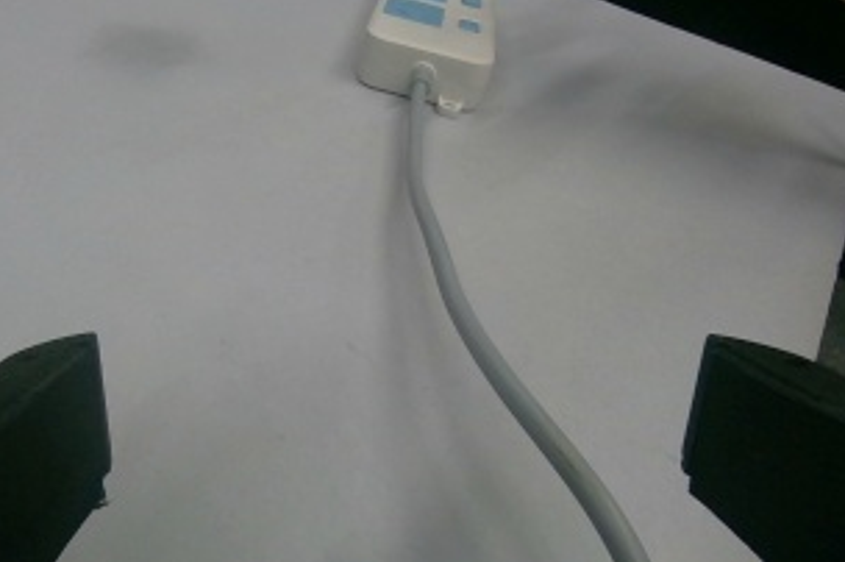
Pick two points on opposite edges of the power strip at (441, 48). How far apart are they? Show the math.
Actual size ≈ 7.3 cm
Edges: (362, 48), (493, 48)
Size in the image = 493 − 362 = 131 px
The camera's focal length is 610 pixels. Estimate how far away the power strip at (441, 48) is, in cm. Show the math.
Distance = focal length × actual size / size in the image = 610 × 7.3 / 131 = 34.0 cm
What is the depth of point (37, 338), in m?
0.187
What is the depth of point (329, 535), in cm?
16.0
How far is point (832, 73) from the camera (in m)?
0.514
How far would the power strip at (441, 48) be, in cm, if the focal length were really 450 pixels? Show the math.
Distance = focal length × actual size / size in the image = 450 × 7.3 / 131 = 25.1 cm
